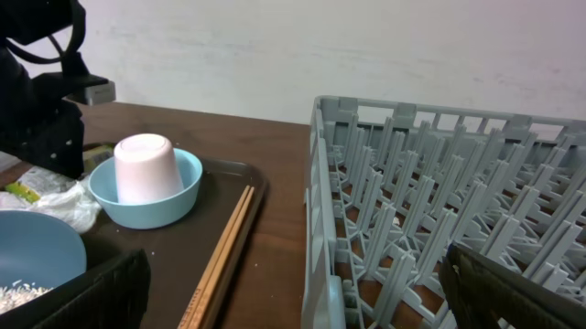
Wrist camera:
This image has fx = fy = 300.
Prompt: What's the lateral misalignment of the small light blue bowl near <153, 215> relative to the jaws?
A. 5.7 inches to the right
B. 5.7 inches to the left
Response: B

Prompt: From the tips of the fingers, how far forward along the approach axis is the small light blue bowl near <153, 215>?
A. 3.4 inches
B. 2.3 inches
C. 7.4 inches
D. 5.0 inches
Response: C

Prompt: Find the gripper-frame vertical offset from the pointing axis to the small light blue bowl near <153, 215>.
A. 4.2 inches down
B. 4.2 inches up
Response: A

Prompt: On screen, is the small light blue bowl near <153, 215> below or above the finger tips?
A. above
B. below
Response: A

